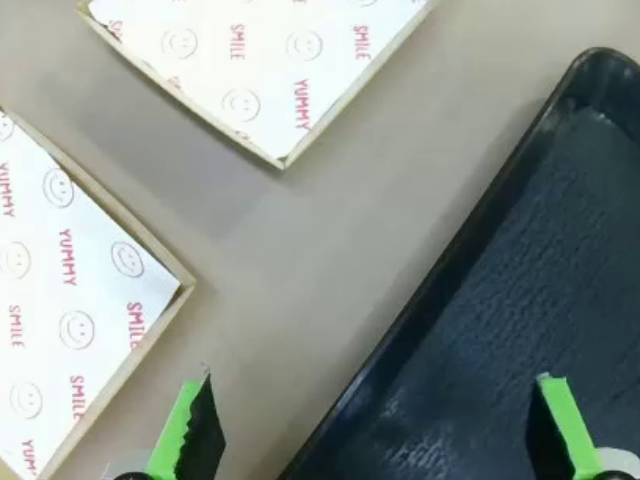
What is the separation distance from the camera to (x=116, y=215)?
0.234 m

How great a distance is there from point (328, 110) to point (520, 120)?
3.81 inches

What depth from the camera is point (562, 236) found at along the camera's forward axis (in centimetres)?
25.8

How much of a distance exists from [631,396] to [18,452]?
0.299 m

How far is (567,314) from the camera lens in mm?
252

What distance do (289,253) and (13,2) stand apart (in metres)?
0.208

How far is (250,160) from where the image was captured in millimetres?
259

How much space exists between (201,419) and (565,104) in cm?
22.6

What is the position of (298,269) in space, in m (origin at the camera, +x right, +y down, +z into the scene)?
(-0.010, 0.013, 0.253)

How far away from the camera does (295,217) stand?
0.839 ft

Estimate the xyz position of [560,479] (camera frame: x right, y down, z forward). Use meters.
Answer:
(0.046, 0.047, 0.098)

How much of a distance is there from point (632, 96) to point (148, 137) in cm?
24.5

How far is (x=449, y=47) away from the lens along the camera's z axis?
273mm

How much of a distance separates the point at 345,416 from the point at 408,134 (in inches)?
5.22

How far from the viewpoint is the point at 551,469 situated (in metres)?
0.105

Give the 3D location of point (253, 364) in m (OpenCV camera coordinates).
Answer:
(-0.030, 0.055, 0.246)

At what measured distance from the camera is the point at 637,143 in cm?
27.0

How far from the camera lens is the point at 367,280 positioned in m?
0.254
